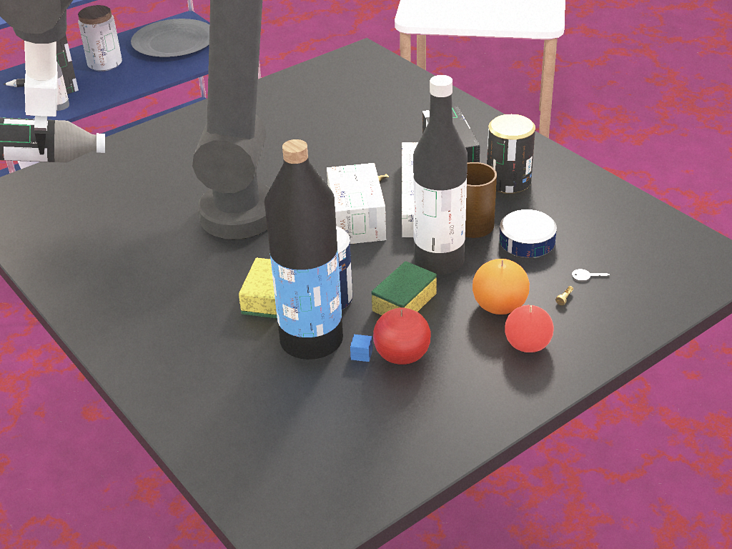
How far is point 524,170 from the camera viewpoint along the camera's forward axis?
171.3cm

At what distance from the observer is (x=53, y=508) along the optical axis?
7.036 feet

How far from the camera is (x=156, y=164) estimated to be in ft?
6.053

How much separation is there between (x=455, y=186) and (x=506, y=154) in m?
0.231

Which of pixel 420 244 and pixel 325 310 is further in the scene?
pixel 420 244

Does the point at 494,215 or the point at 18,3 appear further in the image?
the point at 494,215

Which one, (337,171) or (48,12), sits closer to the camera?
(48,12)

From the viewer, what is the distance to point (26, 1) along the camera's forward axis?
1424 millimetres

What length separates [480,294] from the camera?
58.14 inches

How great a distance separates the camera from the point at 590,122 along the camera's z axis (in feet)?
10.627

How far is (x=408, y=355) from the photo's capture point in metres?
1.397

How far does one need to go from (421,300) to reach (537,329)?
0.185 meters

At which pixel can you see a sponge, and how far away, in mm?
(259, 291), 1504 mm

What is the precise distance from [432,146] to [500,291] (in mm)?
218

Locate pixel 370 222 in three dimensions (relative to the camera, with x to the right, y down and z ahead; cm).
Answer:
(0.7, -7.9, 162.6)

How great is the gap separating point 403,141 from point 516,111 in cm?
151.1

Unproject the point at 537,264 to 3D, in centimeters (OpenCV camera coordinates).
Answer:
(25.6, -1.4, 159.2)

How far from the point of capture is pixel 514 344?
4.676 ft
